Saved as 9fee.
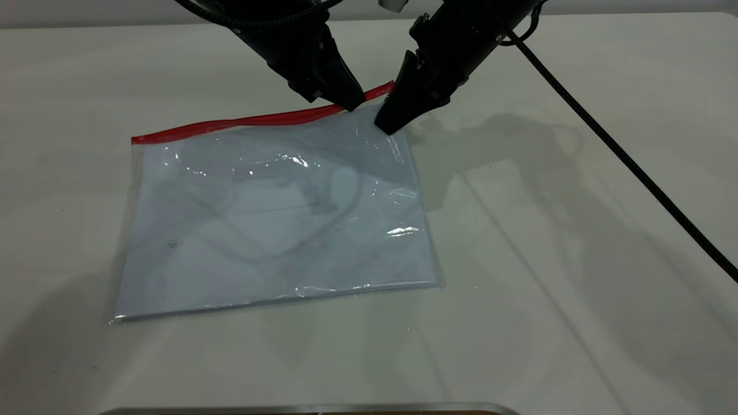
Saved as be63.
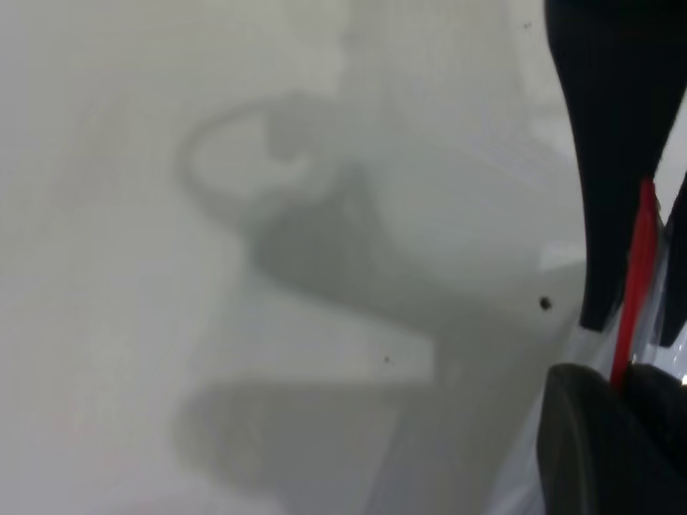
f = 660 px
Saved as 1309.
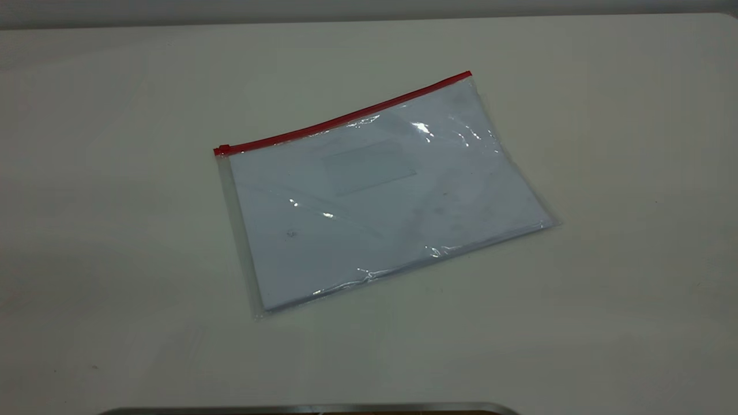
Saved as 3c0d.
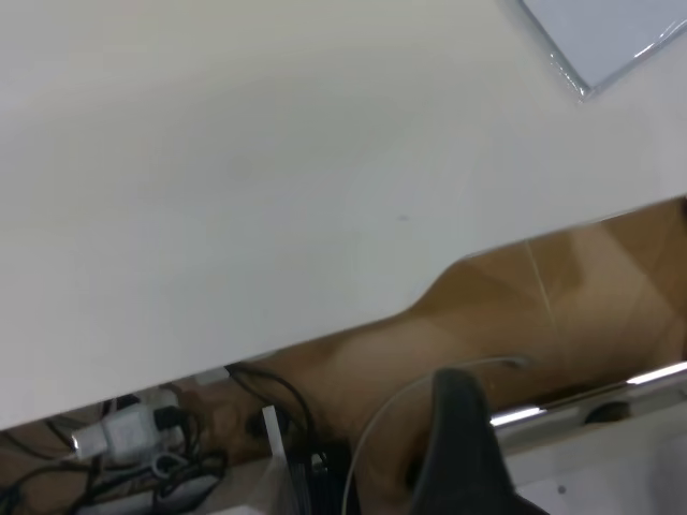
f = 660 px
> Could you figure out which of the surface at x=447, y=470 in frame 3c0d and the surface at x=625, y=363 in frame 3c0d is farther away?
the surface at x=625, y=363 in frame 3c0d
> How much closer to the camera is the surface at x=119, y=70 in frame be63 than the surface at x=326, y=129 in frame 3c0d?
20.2 centimetres
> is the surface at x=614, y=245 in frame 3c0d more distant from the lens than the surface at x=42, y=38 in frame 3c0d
yes
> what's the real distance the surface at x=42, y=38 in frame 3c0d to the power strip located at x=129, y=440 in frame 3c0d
110.5 centimetres
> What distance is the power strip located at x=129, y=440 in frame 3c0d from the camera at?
139.2 centimetres
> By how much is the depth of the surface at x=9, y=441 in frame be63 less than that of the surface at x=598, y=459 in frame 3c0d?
64.5 centimetres
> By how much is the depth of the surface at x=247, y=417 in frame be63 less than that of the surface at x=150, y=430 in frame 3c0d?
119.3 centimetres
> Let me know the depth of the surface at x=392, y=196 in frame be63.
24.0 centimetres
